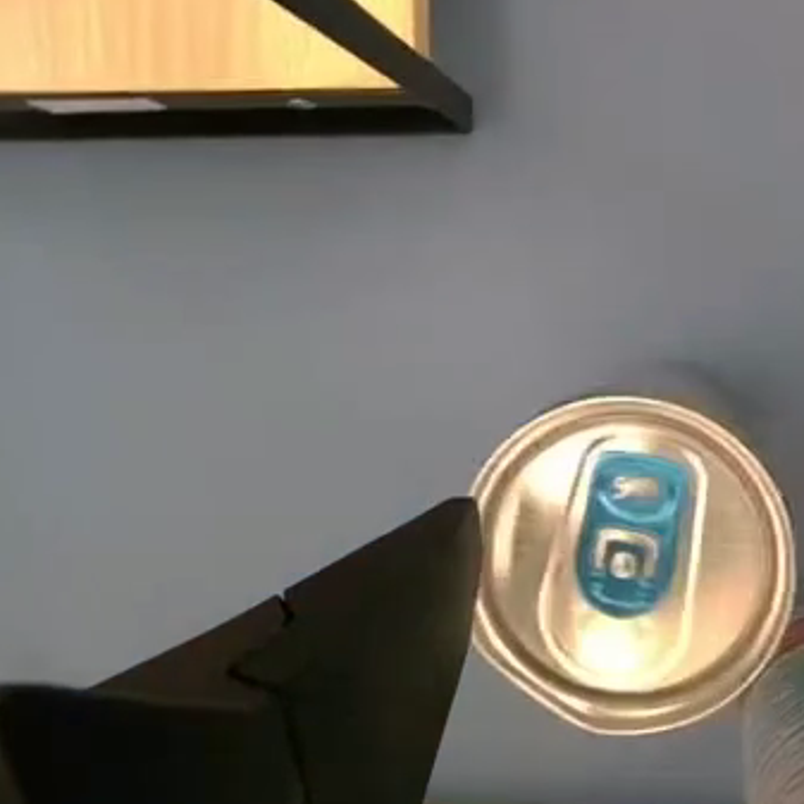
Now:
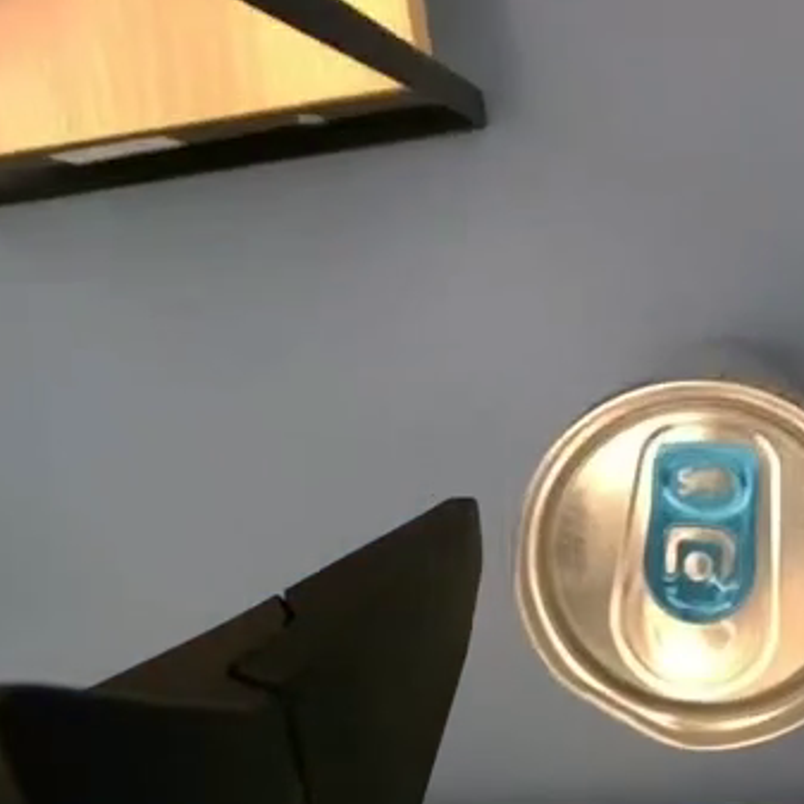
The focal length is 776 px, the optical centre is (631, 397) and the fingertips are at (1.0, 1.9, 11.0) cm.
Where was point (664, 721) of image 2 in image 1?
[580, 707]
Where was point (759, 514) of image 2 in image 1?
[683, 523]
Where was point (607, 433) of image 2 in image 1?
[551, 437]
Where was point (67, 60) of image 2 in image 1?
[58, 7]
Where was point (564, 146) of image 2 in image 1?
[546, 159]
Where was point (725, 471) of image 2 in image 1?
[657, 481]
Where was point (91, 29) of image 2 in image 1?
out of view
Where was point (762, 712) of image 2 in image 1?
[670, 703]
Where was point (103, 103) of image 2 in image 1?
[92, 57]
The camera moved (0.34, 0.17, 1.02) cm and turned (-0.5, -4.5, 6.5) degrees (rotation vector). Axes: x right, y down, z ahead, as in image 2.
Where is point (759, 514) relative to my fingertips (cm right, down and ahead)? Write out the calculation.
Same point in image 1: (683, 523)
Lens distortion: small
With the camera's turn undone = (683, 523) rotated by (0.5, 4.5, -6.5) degrees = (758, 507)
Shift in y = 507 - 514 = -7 px, too small to triangulate
Depth by eye ≈ 9.5 cm
Right of the camera = (x - centre x) * depth / focal length = (759 - 631) * 9.5 / 776 = 1.6 cm
Down from the camera = (y - centre y) * depth / focal length = (514 - 397) * 9.5 / 776 = 1.4 cm
Offset = (right, down, depth) - fingertips = (1.6, 1.4, 9.5) - (1.0, 1.9, 11.0) = (0.6, -0.5, -1.5) cm
Between the fingers? yes
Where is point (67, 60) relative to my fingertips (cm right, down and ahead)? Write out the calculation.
Same point in image 1: (58, 7)
Lens distortion: small
With the camera's turn undone = (58, 7) rotated by (0.5, 4.5, -6.5) degrees = (107, 81)
Shift in x = 107 - 67 = 40 px
Pixels from centre = 107 - 631 = -524 px
Depth = (focal length * move right - pixels from centre * move ahead) / shift = (776 * 0.34 - (-524) * 1.02) / 40 = (263.84 - (-534.48)) / 40 = 798.32 / 40 = 20.0 cm
Right of the camera ≈ -14.8 cm
Down from the camera ≈ -8.8 cm
Offset = (right, down, depth) - fingertips = (-14.8, -8.8, 20.0) - (1.0, 1.9, 11.0) = (-15.8, -10.7, 9.0) cm
Between the fingers? no
